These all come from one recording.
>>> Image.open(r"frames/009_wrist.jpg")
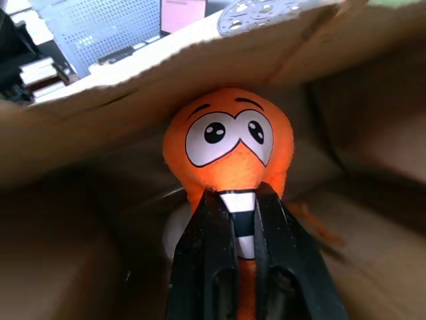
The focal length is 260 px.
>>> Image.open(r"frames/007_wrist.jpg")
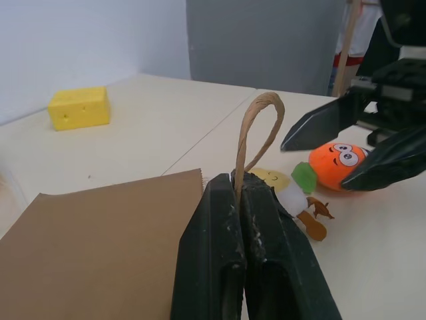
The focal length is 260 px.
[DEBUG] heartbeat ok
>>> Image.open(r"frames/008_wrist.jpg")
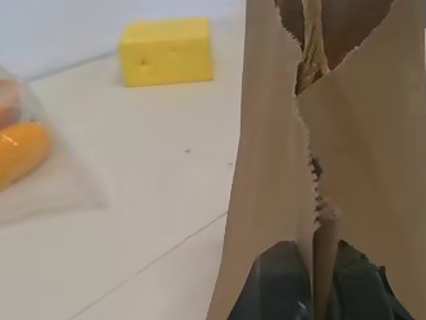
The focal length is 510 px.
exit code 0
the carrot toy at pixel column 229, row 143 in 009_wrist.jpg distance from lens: 9 cm
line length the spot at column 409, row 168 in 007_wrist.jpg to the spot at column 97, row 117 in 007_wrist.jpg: 53 cm
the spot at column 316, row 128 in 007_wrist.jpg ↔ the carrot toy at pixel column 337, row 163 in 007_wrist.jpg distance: 17 cm
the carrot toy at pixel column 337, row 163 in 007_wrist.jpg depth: 33 cm
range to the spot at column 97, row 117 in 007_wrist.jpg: 54 cm
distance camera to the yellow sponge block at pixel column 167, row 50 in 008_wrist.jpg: 62 cm
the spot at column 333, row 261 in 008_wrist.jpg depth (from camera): 7 cm
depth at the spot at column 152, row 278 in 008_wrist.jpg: 31 cm
